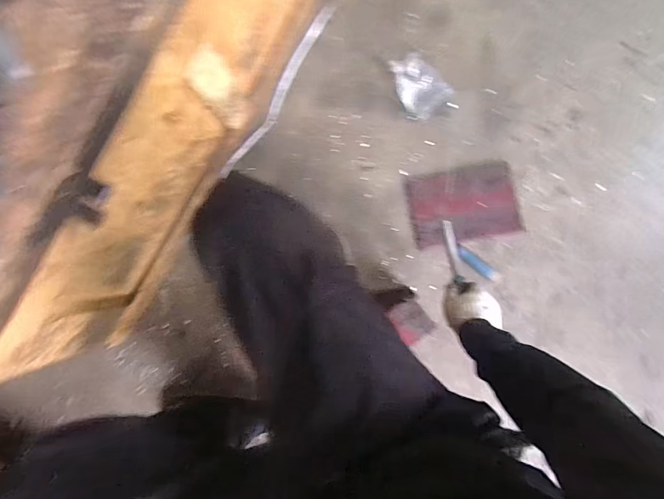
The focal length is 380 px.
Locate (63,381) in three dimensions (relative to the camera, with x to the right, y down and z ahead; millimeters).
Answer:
(-608, 298, 842)

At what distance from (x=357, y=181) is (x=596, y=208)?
49.4 cm

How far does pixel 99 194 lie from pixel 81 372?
0.580 metres

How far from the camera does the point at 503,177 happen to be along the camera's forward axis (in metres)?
0.814

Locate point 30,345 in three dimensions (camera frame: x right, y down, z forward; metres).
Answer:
(-0.444, 0.140, 0.543)

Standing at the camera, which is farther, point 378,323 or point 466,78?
point 466,78

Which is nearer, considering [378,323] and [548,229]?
[378,323]

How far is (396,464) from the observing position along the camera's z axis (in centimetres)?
35.5

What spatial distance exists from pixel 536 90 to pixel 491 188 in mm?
234

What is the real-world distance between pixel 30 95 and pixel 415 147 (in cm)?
67.6

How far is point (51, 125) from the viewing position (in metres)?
0.348

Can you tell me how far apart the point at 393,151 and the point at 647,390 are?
694 millimetres

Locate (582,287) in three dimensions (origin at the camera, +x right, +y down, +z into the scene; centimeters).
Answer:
(51.3, 7.8, 80.2)

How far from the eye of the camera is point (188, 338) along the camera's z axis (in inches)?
33.17

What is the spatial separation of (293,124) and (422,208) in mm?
341

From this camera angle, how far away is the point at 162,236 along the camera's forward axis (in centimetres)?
76.7

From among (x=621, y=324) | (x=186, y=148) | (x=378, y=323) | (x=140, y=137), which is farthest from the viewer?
(x=621, y=324)

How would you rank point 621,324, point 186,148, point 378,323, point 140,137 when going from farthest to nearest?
point 621,324 > point 186,148 > point 140,137 > point 378,323

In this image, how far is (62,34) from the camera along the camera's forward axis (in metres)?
0.348

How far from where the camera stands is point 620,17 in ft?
2.615

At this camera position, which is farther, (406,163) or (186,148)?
(406,163)

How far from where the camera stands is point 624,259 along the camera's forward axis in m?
0.793

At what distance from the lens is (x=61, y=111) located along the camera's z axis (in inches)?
13.79
